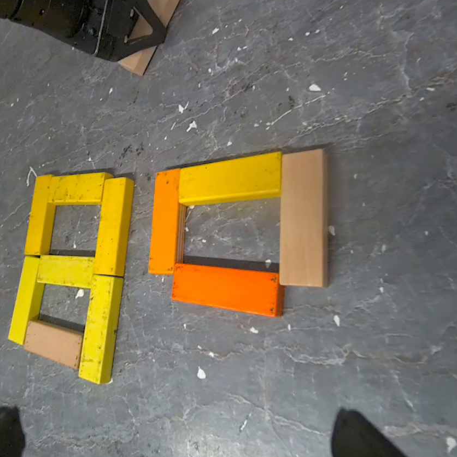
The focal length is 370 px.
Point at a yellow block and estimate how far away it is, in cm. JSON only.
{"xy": [235, 180], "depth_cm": 29.3}
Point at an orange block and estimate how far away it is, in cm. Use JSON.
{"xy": [235, 289], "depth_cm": 27.5}
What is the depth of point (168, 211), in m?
0.325
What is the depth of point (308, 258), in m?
0.248
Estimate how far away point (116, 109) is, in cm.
41.4
